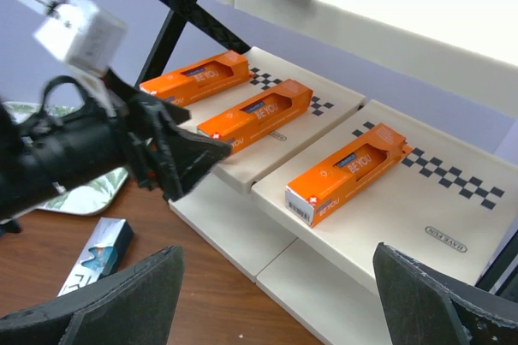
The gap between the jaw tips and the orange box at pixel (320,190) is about 17.7 centimetres.
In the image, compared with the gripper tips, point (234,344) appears lower.
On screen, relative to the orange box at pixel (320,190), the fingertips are lower.
